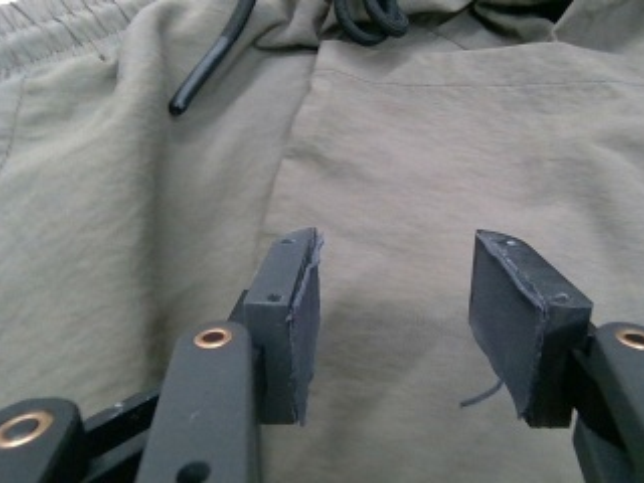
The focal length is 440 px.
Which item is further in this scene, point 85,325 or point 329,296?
point 329,296

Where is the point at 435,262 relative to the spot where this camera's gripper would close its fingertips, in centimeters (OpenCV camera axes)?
(1.6, -0.1, 2.1)

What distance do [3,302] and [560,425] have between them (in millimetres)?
137

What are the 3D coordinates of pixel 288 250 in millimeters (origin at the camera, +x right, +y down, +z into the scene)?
(-7, 2, 93)

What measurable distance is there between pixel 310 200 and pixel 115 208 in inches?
2.35

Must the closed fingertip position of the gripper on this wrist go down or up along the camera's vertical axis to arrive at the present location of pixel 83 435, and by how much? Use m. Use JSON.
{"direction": "down", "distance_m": 0.019}

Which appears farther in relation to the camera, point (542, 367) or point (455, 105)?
point (455, 105)

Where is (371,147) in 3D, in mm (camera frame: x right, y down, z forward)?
(19, -36, 165)

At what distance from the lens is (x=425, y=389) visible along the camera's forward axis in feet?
0.403

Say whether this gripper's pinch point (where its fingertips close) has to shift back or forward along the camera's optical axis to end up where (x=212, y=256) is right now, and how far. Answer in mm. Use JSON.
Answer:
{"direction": "forward", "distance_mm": 28}

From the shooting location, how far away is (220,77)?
18.8 cm

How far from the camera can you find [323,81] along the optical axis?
7.16 inches

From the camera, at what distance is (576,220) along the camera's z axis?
0.147 m

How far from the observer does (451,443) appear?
0.117 meters

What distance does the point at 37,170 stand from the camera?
0.139m

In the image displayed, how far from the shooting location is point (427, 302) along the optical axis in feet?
0.411

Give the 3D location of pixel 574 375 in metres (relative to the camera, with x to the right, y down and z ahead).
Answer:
(0.042, 0.022, 0.069)

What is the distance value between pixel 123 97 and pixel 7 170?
4.5cm

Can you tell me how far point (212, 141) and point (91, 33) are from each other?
8.2 cm

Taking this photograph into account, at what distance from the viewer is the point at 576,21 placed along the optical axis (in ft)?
0.632

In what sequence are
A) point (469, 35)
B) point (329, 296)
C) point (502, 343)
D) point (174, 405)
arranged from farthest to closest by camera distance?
point (469, 35), point (329, 296), point (502, 343), point (174, 405)

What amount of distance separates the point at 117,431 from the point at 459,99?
0.548ft

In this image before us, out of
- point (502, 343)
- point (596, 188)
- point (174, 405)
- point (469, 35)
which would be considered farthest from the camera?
point (469, 35)

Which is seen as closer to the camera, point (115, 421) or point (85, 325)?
point (115, 421)

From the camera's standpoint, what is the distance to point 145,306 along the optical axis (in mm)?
110

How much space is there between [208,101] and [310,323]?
12.8 centimetres

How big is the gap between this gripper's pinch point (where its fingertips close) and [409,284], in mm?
22
